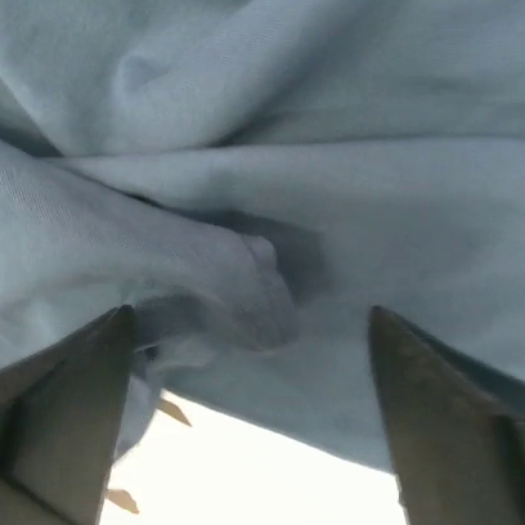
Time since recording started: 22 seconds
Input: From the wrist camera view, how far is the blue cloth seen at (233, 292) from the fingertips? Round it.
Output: around 1cm
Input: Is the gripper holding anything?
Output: No, its jaws are open with nothing clamped between them, though the left one may be touching the fabric.
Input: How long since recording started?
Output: It has been 22 seconds since recording started.
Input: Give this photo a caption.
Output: A gripper's open jaws reach over rumpled grey-blue fabric on a pale surface.
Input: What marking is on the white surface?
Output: It has small brown leaf-like shapes on it.
